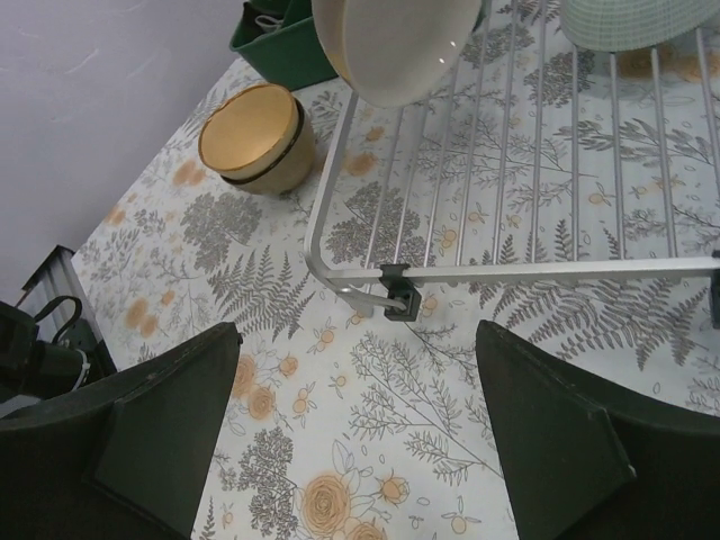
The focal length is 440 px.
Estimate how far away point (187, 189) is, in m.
0.611
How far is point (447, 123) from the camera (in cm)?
40.8
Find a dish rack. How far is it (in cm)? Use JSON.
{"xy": [443, 165], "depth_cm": 39.4}
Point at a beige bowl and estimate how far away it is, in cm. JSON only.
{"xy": [255, 141], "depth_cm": 43.4}
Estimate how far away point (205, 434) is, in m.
0.117
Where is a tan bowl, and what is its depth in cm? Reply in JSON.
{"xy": [288, 171], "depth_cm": 44.2}
